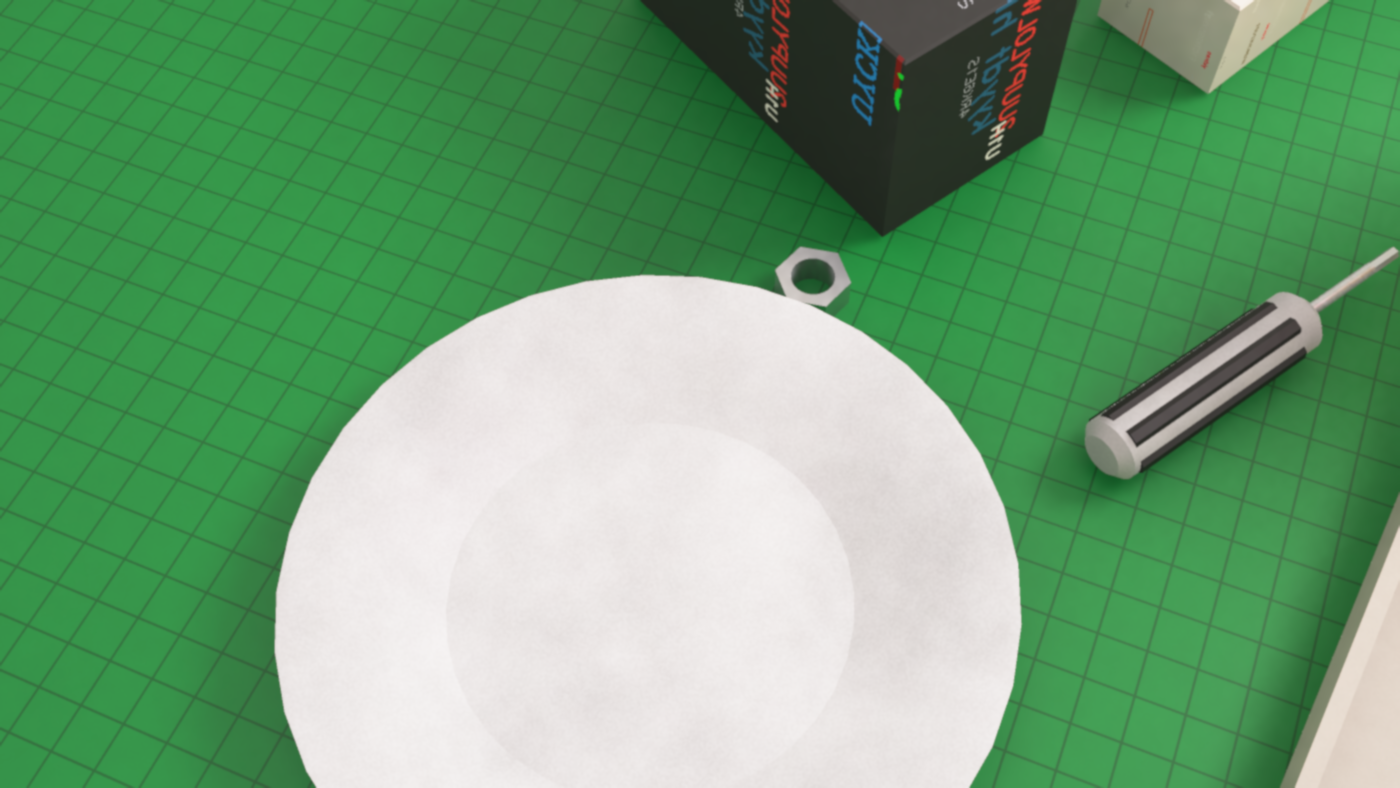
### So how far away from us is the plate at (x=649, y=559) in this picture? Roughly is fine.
40 centimeters

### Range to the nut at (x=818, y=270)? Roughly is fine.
44 centimeters

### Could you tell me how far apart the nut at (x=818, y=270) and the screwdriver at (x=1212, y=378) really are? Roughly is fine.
11 centimeters

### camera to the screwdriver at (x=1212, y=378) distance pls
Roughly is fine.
40 centimeters

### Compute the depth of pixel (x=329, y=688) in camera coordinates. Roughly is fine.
37 centimeters

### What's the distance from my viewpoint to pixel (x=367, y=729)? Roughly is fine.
37 centimeters

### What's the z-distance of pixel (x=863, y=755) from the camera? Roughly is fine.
36 centimeters

